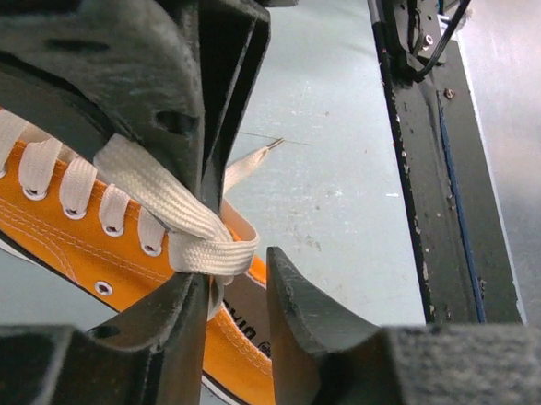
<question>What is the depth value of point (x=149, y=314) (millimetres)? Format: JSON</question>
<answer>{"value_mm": 82}</answer>
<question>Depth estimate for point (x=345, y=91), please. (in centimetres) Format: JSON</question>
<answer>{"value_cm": 33.4}</answer>
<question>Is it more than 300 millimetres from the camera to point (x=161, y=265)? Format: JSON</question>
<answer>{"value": false}</answer>
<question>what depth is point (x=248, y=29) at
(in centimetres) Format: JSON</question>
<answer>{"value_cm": 10.6}</answer>
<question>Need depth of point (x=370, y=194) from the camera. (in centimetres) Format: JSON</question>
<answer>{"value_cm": 31.9}</answer>
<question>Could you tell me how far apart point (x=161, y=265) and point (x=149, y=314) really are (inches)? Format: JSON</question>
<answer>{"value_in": 3.3}</answer>
